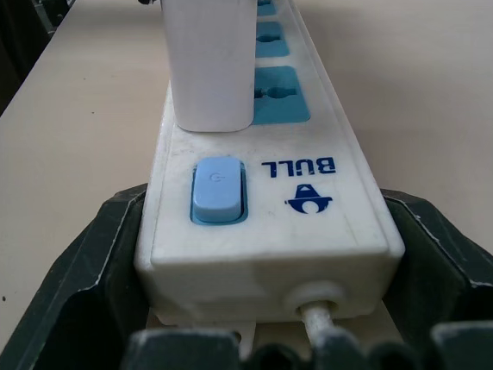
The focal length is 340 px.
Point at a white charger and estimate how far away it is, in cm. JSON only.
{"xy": [210, 52], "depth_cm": 8.0}
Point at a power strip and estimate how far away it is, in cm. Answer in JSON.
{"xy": [304, 164], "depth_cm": 8.2}
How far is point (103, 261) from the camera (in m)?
0.061
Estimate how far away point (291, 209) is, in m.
0.074
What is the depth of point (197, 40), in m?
0.078
